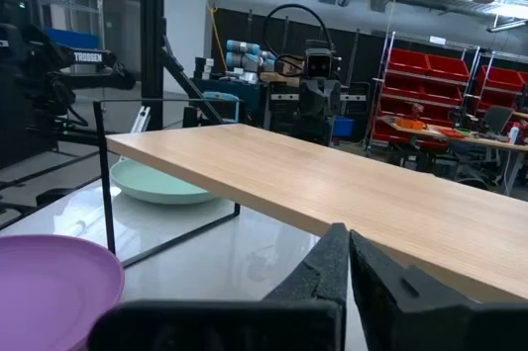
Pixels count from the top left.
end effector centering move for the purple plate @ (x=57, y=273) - left 25.9 cm, down 14.0 cm
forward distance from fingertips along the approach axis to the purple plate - 16.1 cm
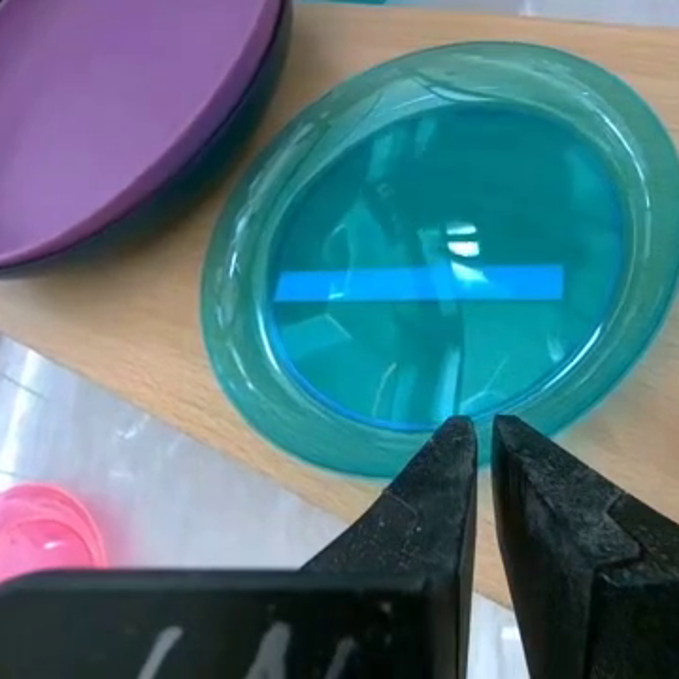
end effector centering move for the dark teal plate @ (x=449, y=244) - left 0.3 cm, up 1.9 cm
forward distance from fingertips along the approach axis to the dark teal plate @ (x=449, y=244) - 10.0 cm
